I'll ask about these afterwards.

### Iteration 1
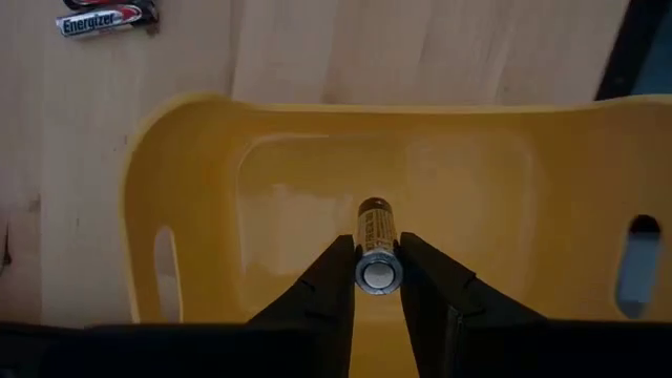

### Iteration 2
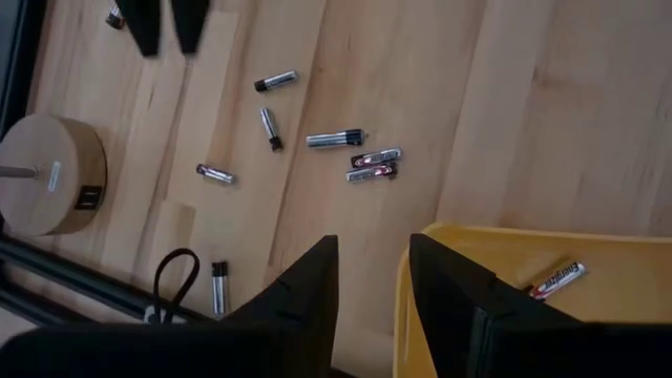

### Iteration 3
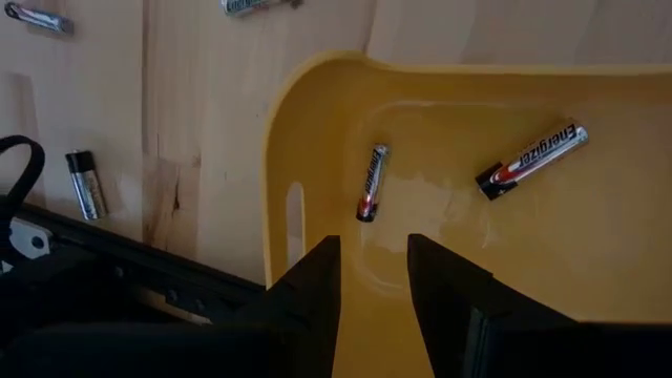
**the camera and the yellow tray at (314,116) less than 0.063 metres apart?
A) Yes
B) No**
B)

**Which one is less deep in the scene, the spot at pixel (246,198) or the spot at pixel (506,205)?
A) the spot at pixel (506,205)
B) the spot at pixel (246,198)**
A)

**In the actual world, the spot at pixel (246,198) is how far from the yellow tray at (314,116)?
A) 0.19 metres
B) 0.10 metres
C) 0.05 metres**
B)

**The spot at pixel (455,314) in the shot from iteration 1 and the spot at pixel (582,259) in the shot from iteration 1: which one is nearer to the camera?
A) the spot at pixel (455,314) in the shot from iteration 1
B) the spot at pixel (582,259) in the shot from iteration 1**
A)

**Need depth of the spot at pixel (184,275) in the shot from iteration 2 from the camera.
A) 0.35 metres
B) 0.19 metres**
A)

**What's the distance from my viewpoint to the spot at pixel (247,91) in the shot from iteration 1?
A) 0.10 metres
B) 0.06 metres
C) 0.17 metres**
C)

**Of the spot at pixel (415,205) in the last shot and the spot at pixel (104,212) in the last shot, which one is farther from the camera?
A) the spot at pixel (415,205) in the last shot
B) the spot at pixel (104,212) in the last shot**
B)

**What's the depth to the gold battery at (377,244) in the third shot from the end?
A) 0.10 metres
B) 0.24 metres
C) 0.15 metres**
A)

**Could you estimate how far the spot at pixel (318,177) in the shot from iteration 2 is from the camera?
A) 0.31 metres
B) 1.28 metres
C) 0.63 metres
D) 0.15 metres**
A)

